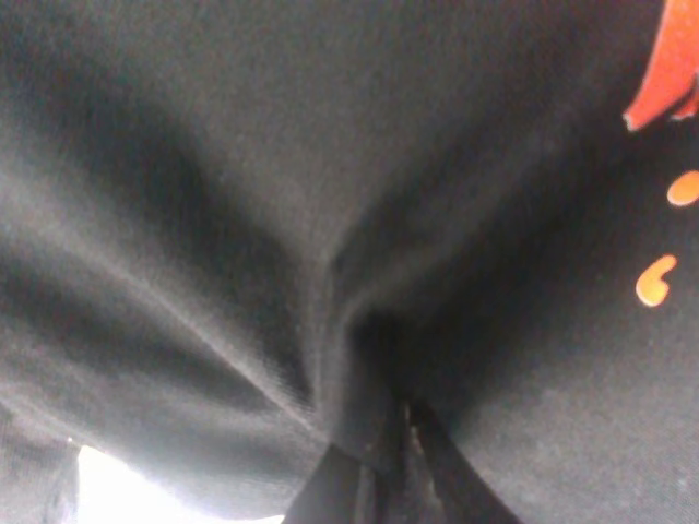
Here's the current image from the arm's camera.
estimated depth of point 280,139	9.1 centimeters
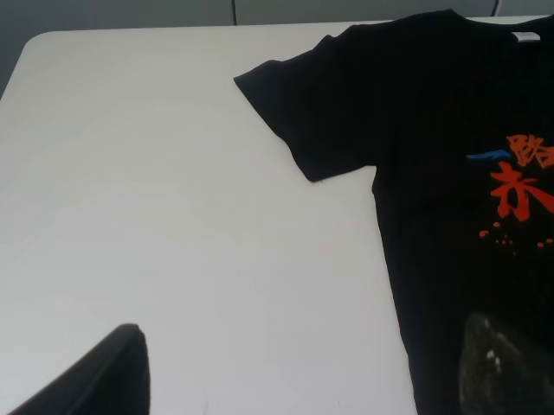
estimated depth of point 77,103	58.6 centimeters
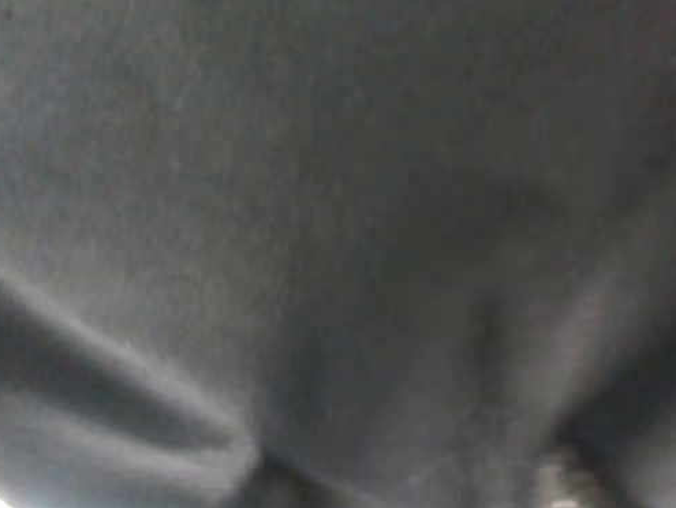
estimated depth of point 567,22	9.7 centimeters
